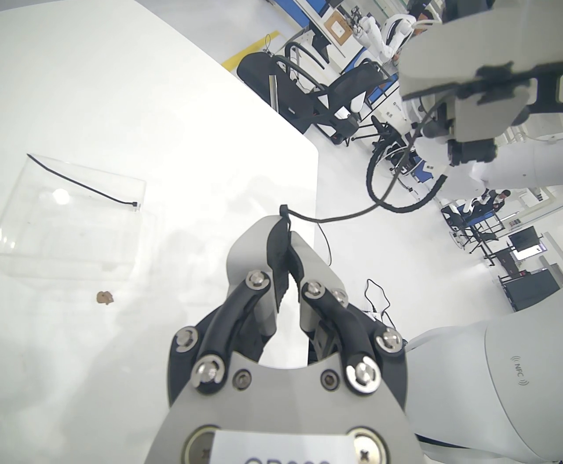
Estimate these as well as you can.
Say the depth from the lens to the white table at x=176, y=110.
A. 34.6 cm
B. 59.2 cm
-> A.
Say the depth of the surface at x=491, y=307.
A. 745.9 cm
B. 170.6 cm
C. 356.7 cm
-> C.
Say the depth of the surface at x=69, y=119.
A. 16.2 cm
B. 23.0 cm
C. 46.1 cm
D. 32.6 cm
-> B.
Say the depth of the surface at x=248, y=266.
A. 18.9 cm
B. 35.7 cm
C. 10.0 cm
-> C.
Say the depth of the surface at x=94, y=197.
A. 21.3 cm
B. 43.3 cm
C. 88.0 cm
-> A.
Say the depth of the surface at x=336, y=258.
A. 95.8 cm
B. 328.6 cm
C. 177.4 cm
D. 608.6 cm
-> C.
